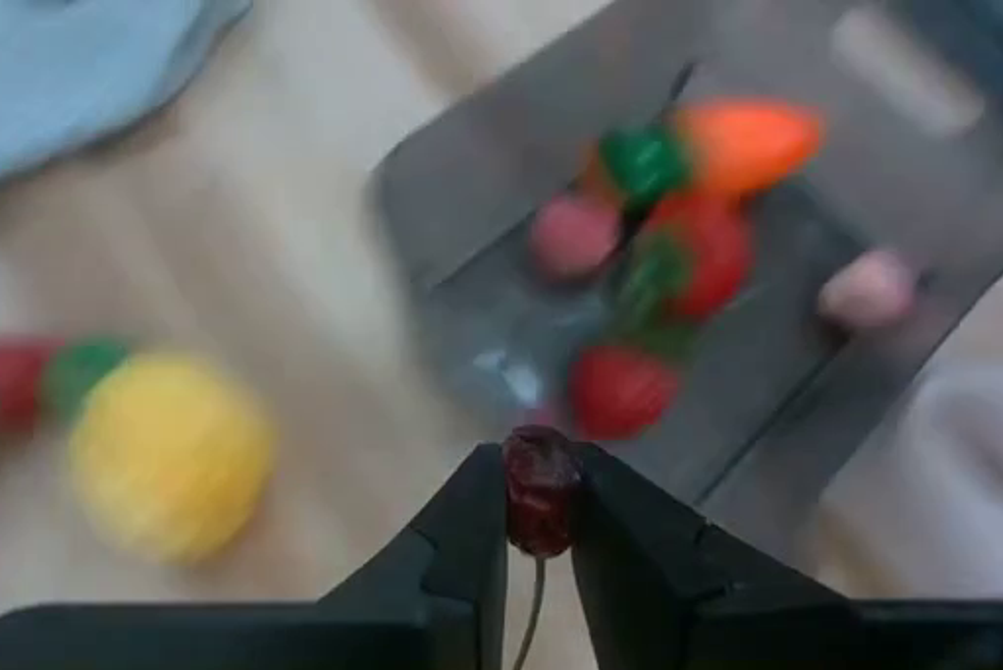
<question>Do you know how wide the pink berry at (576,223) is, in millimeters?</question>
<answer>30 millimeters</answer>
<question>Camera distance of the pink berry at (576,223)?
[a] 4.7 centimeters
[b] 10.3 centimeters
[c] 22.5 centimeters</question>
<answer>[c]</answer>
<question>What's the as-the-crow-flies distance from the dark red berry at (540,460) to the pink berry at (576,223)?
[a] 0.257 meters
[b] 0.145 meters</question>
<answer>[b]</answer>
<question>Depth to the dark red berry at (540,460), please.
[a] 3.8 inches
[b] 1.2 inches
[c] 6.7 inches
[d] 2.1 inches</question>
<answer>[a]</answer>
